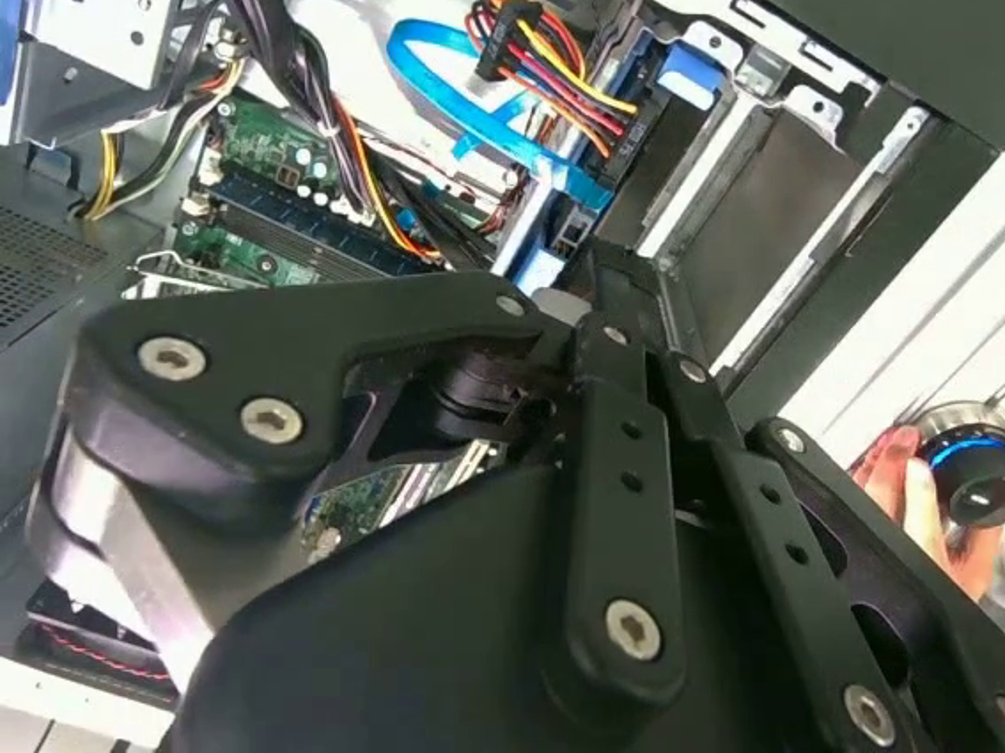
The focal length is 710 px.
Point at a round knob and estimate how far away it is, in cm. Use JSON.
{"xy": [973, 470], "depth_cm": 41.1}
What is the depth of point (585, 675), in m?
0.057
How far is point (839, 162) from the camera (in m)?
0.247
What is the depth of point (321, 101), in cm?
28.3
